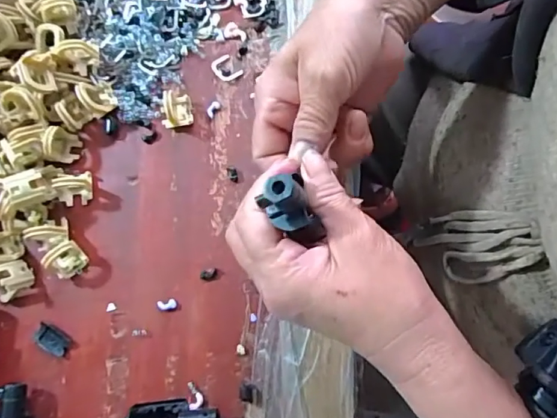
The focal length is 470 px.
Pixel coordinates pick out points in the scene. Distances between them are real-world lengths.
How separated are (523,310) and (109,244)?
10.32 inches

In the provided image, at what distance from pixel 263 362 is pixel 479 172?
7.05 inches

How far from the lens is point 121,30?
33.7cm

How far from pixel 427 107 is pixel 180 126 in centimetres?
20.1

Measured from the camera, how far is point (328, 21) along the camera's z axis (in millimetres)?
232

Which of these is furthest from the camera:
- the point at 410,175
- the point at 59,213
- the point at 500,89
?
the point at 410,175

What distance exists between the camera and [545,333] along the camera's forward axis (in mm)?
218

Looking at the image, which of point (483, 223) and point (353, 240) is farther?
point (483, 223)

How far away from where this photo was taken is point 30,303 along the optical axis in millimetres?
322

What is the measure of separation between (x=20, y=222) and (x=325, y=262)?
0.228m

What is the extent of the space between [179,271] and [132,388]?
0.254 feet

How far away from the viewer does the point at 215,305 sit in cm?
31.0

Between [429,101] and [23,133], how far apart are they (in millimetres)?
302

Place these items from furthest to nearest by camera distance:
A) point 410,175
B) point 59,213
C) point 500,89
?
point 410,175 > point 59,213 > point 500,89

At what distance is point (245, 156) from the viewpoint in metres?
0.326

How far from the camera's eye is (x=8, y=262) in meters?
0.319

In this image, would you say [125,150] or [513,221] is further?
[125,150]

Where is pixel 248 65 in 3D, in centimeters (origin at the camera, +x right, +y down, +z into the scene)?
(-2.1, -10.2, 33.9)

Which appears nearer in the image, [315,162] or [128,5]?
[315,162]

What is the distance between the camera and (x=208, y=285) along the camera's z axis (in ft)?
1.027

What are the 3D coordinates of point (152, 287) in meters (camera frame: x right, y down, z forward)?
(-0.082, 0.051, 0.317)

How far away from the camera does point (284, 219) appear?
8.24 inches

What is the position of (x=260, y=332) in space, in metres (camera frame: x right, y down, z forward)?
(-0.011, 0.079, 0.304)
